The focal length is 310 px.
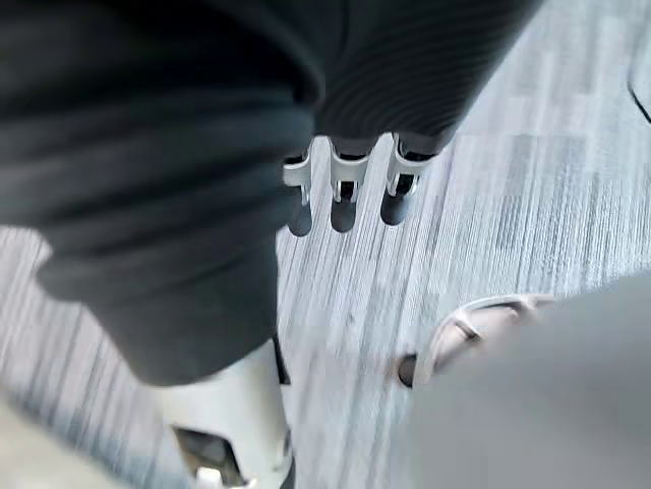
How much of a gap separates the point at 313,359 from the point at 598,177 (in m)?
0.612

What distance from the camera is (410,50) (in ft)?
0.199

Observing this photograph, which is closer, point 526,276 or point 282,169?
point 282,169

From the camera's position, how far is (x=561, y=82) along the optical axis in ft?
1.857

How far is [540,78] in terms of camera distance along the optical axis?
1.907 ft

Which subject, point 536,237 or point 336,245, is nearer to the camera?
point 536,237

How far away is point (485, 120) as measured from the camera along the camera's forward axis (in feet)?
1.989

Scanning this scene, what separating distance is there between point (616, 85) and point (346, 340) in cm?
67.7

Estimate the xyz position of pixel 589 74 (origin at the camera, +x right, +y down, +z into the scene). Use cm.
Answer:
(49.9, -33.4, 55.0)

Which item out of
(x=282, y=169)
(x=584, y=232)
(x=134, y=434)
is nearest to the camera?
(x=282, y=169)

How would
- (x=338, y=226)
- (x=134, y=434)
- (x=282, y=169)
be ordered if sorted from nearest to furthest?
(x=282, y=169)
(x=338, y=226)
(x=134, y=434)

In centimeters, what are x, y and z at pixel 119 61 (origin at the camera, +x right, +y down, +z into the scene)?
(-2.4, -2.4, 3.8)

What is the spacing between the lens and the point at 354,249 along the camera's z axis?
0.659 meters

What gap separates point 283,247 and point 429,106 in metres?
0.658

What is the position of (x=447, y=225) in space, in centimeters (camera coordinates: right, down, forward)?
(25.4, -6.2, 59.8)

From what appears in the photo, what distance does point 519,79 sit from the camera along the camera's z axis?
23.45 inches

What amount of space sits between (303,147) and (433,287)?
0.573 metres

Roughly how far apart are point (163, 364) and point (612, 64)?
32.56 inches

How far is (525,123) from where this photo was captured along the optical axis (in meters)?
0.578

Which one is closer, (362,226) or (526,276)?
(526,276)

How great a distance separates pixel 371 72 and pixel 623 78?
75.8 centimetres

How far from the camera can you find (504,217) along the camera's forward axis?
563 mm

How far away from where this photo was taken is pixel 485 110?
610mm
